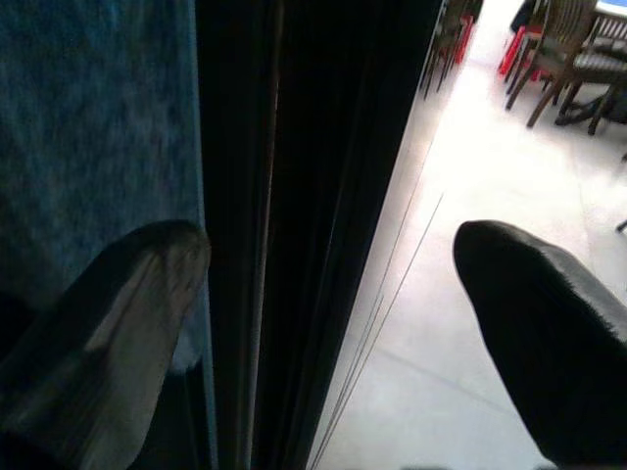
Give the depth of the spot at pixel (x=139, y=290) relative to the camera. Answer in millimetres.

Approximately 67 millimetres

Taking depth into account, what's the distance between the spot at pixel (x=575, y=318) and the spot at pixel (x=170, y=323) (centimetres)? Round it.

Approximately 7 centimetres

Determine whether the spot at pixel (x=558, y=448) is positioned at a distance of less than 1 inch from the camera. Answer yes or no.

No

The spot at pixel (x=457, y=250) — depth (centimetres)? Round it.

Approximately 10 centimetres

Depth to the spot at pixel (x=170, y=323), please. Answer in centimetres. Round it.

Approximately 8 centimetres

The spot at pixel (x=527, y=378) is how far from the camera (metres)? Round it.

Approximately 0.07 metres

